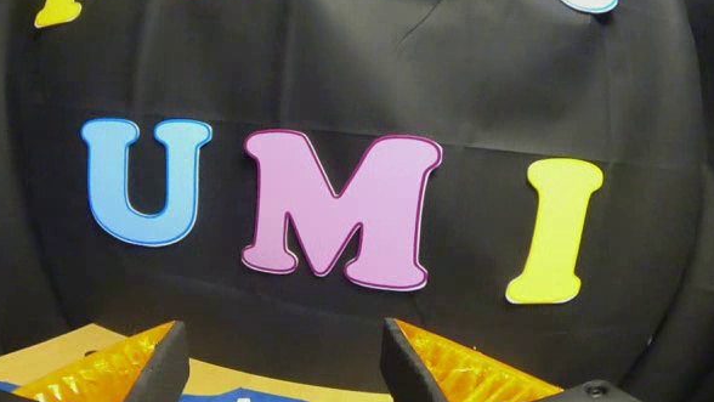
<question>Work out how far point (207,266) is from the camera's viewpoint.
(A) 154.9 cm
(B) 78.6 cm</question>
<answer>B</answer>
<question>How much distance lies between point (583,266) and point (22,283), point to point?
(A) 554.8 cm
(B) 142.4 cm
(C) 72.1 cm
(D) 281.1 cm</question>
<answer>B</answer>
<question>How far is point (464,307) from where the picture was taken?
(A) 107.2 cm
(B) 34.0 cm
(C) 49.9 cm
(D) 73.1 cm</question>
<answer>D</answer>
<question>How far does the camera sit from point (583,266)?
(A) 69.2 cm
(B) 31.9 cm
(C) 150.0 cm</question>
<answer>A</answer>
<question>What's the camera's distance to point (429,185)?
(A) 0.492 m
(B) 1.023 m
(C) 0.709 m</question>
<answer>C</answer>
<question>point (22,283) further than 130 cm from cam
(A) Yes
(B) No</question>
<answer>B</answer>
